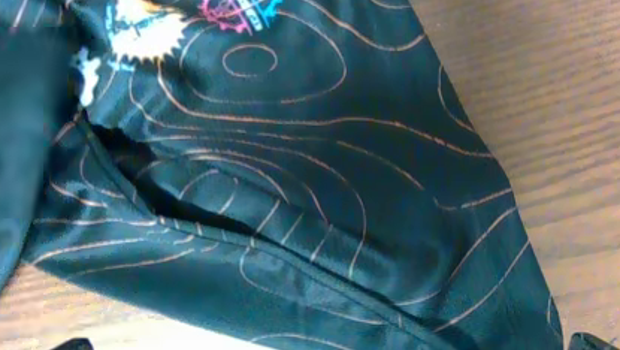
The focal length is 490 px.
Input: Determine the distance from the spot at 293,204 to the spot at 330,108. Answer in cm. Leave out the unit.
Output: 4.7
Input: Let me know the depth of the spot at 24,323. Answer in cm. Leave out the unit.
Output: 22.2
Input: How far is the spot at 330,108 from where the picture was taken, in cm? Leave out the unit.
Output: 22.3
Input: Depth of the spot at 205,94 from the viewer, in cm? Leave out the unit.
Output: 23.2
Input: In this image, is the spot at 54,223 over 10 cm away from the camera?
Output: Yes.
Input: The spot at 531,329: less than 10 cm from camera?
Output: No.
